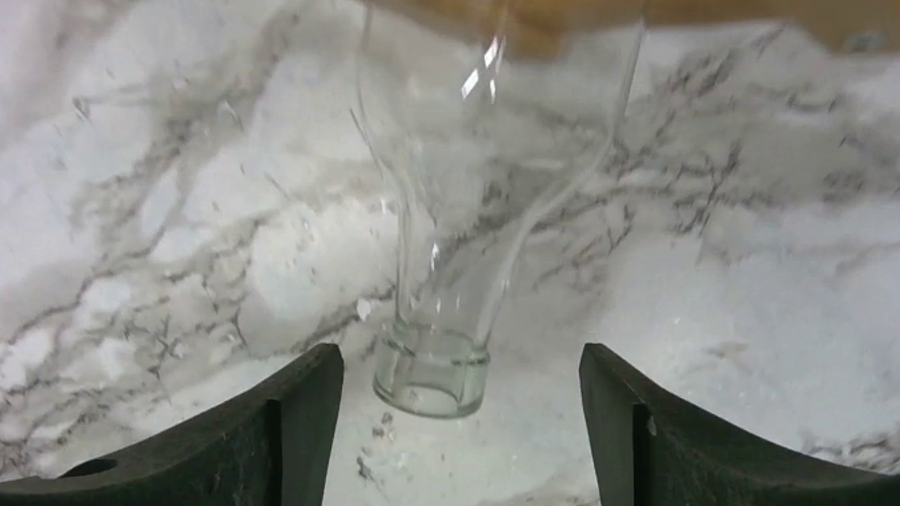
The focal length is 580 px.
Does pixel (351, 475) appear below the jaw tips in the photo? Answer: Yes.
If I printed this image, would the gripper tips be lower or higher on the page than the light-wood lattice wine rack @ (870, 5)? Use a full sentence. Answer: In the image, the gripper tips appear lower than the light-wood lattice wine rack @ (870, 5).
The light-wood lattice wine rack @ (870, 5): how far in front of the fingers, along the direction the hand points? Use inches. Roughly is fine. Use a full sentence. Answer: The gripper's remaining advance to be level with the light-wood lattice wine rack is 5in.
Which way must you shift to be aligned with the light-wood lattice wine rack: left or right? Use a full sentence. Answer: To grasp the light-wood lattice wine rack, the jaws have to slide right.
